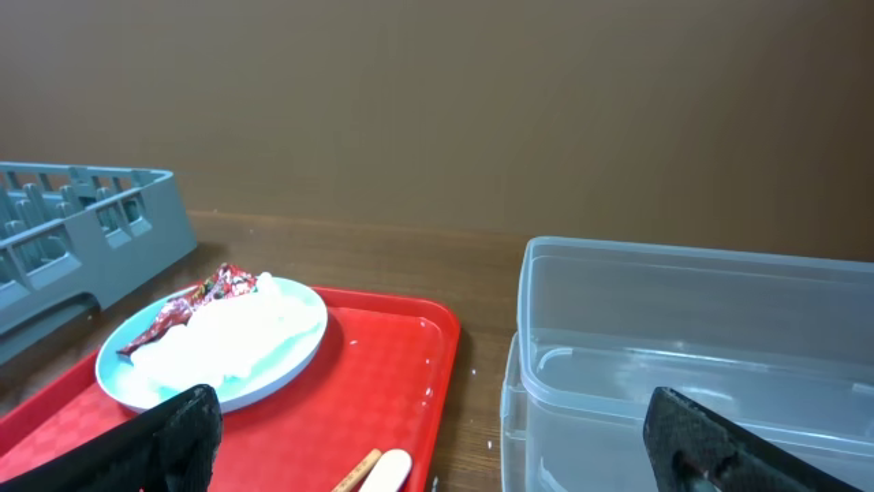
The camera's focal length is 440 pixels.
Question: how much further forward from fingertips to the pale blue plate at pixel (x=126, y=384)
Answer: 0.194 m

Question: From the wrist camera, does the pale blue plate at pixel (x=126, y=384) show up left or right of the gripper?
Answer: left

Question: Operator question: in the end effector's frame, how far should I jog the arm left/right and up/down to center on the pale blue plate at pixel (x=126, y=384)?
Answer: 0.242 m left, then 0.172 m down

